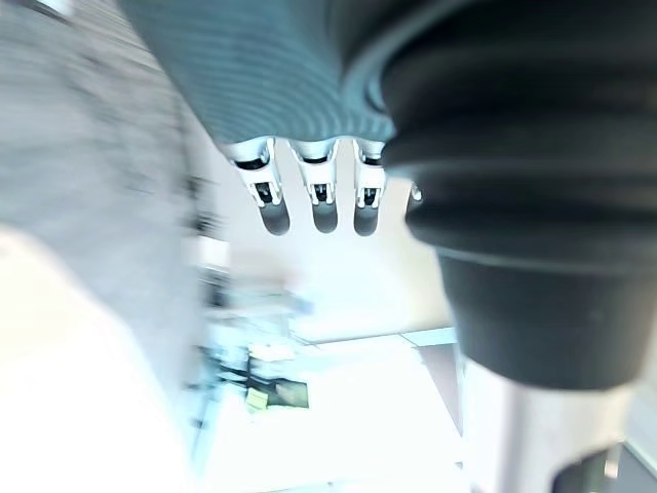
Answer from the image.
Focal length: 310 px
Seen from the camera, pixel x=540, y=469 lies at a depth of 0.077m.
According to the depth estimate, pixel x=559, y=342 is 0.065m from the camera.
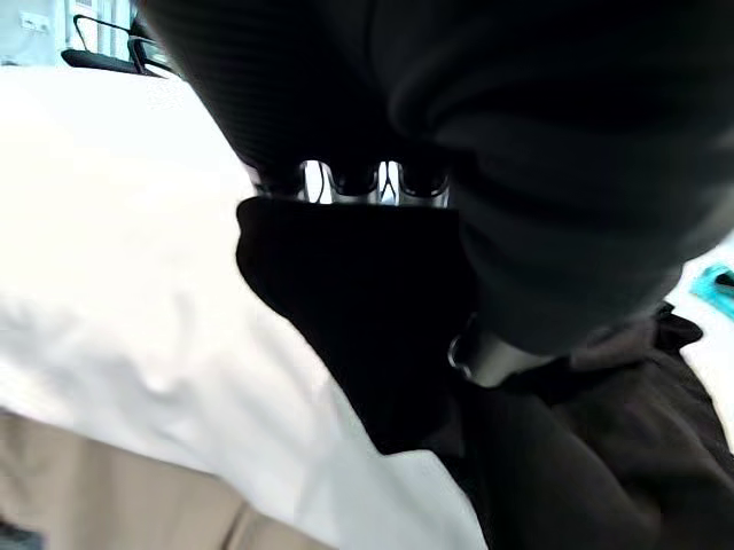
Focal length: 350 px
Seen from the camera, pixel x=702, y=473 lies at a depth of 0.152m.
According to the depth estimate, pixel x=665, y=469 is 0.154m from the camera.
